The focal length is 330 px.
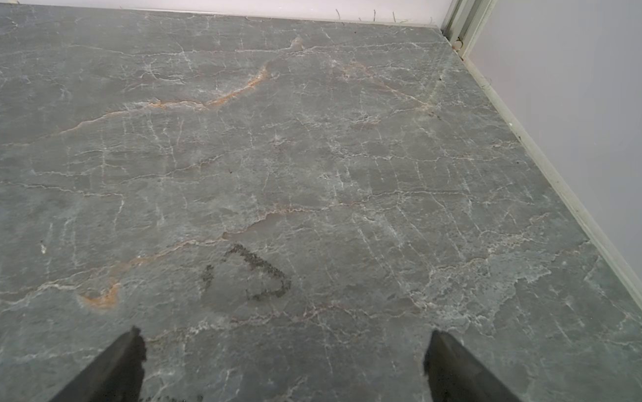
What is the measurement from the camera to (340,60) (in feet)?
1.09

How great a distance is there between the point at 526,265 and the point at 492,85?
0.847ft

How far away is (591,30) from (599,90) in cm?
5.0

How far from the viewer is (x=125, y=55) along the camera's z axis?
281 millimetres

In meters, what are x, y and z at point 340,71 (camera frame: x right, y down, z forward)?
(0.018, -0.120, 0.320)

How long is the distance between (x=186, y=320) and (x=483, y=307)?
0.537ft

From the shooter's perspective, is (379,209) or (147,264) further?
(379,209)

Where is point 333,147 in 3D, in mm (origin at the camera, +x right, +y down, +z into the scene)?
(8, -40, 258)

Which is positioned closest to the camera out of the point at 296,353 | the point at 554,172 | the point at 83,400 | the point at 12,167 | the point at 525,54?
the point at 83,400

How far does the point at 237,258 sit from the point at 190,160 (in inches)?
3.17

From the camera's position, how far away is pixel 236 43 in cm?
32.1

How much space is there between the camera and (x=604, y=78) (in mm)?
297

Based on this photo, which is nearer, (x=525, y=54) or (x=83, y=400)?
(x=83, y=400)

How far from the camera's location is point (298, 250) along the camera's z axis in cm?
20.4

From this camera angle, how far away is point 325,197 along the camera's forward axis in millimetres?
230

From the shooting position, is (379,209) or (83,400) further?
(379,209)

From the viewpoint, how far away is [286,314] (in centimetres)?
18.2

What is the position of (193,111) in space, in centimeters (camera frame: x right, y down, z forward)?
(-10.4, -6.9, 25.4)

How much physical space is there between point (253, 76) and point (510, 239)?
0.23m

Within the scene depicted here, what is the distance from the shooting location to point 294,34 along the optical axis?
13.74 inches

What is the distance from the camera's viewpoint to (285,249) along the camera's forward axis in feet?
0.66

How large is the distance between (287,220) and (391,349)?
0.287ft

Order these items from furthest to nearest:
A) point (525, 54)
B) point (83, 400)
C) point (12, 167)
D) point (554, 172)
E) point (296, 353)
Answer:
point (525, 54), point (554, 172), point (12, 167), point (296, 353), point (83, 400)
